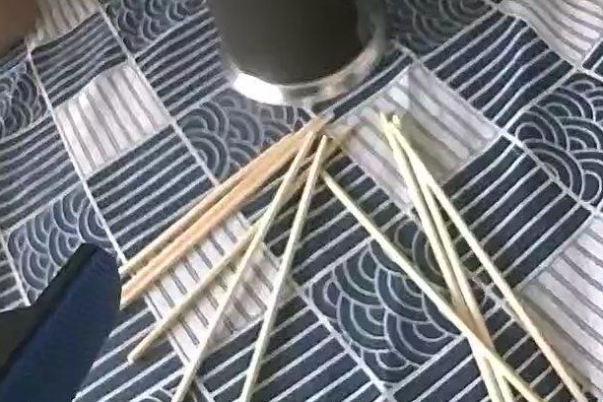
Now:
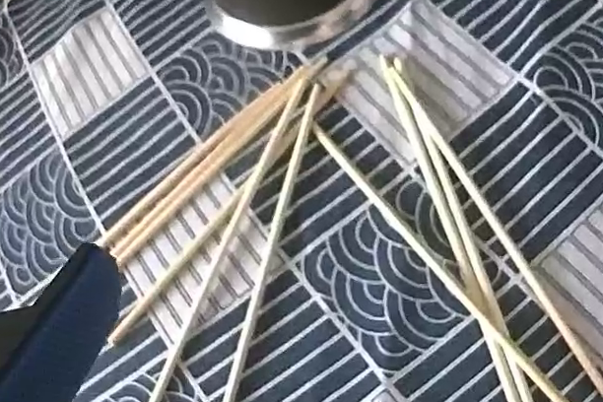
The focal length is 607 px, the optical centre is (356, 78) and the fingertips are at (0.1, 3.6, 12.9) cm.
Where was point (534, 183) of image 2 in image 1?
[516, 221]
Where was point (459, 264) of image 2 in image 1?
[451, 291]
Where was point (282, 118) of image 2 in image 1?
[293, 165]
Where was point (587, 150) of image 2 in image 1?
[563, 193]
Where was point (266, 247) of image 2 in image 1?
[278, 277]
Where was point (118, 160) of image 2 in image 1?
[140, 197]
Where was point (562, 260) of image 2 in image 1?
[541, 287]
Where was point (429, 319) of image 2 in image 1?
[424, 338]
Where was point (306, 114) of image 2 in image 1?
[315, 162]
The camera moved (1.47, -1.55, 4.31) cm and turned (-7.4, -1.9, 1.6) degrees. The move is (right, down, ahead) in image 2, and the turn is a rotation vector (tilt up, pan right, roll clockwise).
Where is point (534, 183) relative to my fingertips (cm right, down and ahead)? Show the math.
Match in image 1: (516, 221)
Lens distortion: too large to triangulate
Estimated depth ≈ 27.8 cm
Right of the camera ≈ 8.5 cm
Down from the camera ≈ 5.0 cm
From the fingertips = (right, down, depth) - fingertips = (8.5, 5.0, 27.8) - (0.1, 3.6, 12.9) = (8.4, 1.4, 14.9) cm
Between the fingers? no
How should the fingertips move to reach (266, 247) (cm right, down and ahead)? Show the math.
Match in image 1: (278, 277)
Lens distortion: small
With the camera's turn undone = (278, 277) rotated by (7.4, 1.9, -1.6) degrees = (305, 194)
Parallax in y = 194 - 247 = -53 px
Pixels from centre = 194 - 78 = 116 px
Depth = (focal length × move down - pixels from centre × move ahead) / parallax = (607 × (-1.55) - 116 × 4.31) / (-53) = (-940.85 - 499.96) / (-53) = -1440.81 / (-53) = 27.2 cm
Right of the camera ≈ -4.2 cm
Down from the camera ≈ 7.9 cm
From the fingertips = (right, down, depth) - fingertips = (-4.2, 7.9, 27.2) - (0.1, 3.6, 12.9) = (-4.3, 4.3, 14.3) cm
Between the fingers? no
